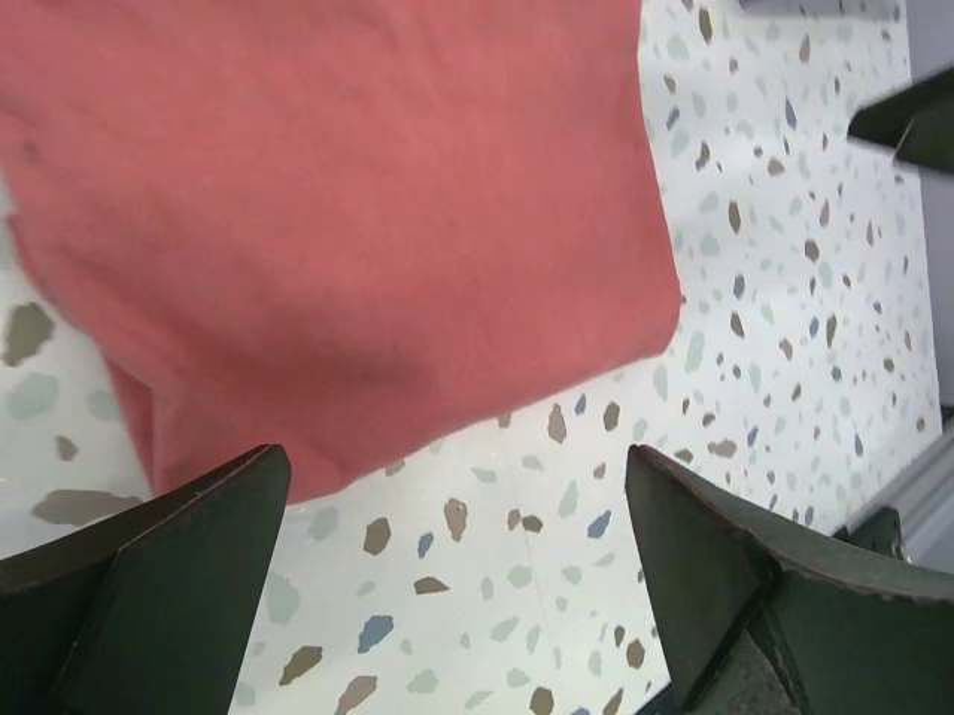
**Tell me how far the end effector's fingertips are from the cloth at <339, 230>. (Unit: cm)**
9.4

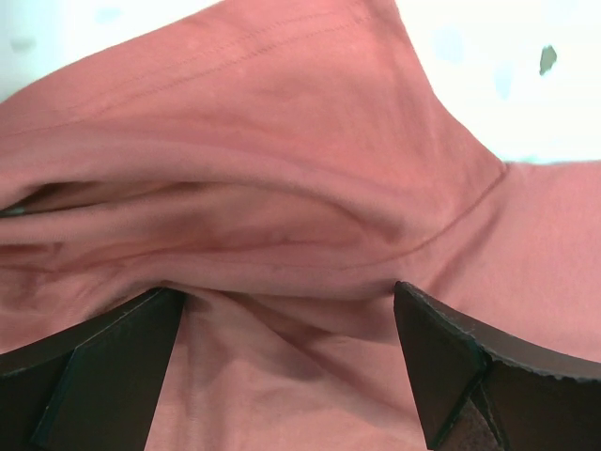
**Tell me how far the end effector's fingertips are from the cloth at <259, 157>. (Unit: cm)**
5.3

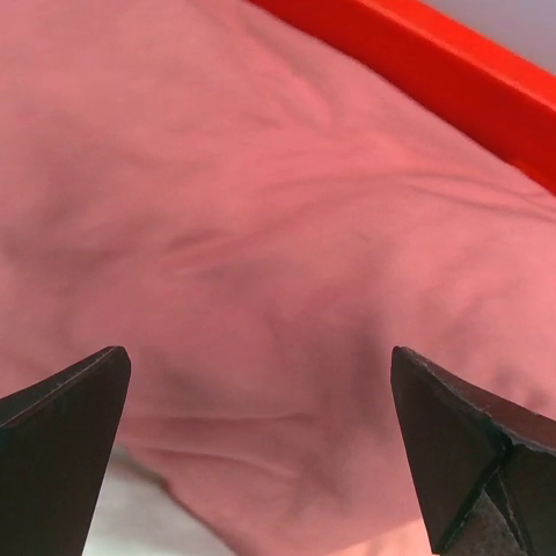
**Tell me how far the end effector's fingertips are from the cloth at <174, 180>. (Unit: cm)**
8.7

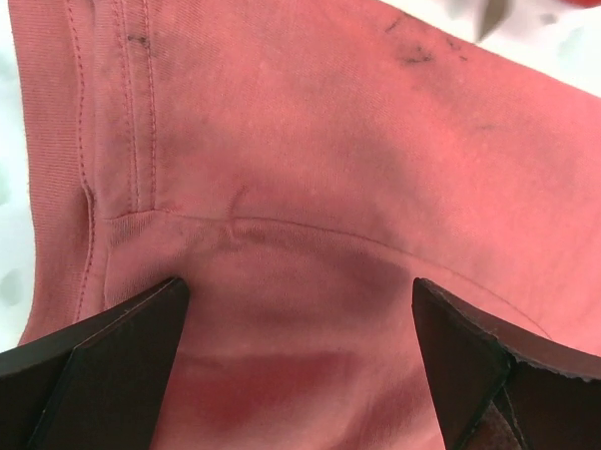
**Tell me how far the end effector's fingertips are from the cloth at <285, 145>. (Unit: cm)**
5.3

